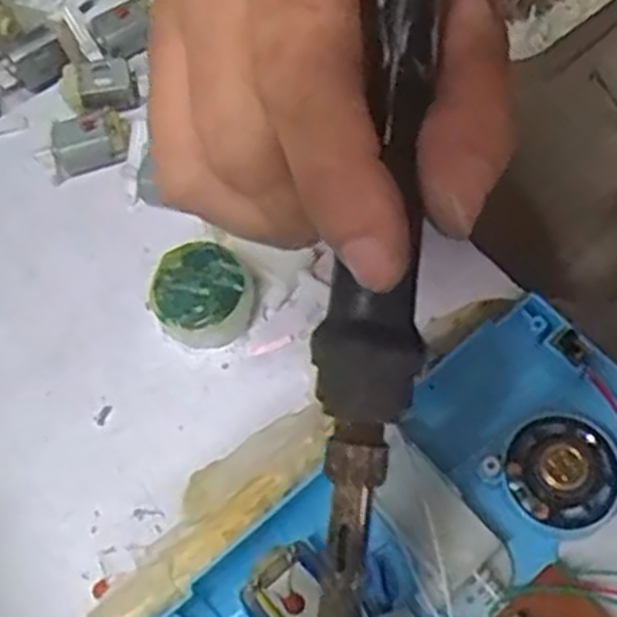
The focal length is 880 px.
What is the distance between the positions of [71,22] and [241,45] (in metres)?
0.215

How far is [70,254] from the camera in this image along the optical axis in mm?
320

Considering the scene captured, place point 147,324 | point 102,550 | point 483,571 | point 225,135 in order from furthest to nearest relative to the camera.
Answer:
point 147,324 > point 102,550 > point 483,571 > point 225,135

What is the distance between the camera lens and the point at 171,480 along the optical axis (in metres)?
0.281

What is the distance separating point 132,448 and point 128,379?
23mm

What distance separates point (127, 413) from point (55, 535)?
4.1cm

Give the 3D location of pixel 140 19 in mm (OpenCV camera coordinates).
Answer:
(-69, -118, 353)

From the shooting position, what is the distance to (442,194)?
0.560ft

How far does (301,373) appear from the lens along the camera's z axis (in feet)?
0.953

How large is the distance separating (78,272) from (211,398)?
0.070 metres

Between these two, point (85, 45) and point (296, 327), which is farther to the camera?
point (85, 45)

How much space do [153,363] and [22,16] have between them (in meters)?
0.163

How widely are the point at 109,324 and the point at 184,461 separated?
56 mm

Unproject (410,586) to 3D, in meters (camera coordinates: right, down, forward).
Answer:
(0.025, 0.068, 0.225)

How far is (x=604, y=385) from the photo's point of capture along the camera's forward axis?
0.237 meters

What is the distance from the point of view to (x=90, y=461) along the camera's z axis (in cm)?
28.6

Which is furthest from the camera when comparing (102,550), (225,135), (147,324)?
(147,324)

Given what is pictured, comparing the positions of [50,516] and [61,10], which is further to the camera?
[61,10]

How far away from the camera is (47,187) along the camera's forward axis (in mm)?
333

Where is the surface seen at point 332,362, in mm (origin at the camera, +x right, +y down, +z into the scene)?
(5, 10, 175)

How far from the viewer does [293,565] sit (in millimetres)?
217

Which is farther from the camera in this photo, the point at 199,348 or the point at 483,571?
the point at 199,348

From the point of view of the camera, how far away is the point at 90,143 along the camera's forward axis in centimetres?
32.4
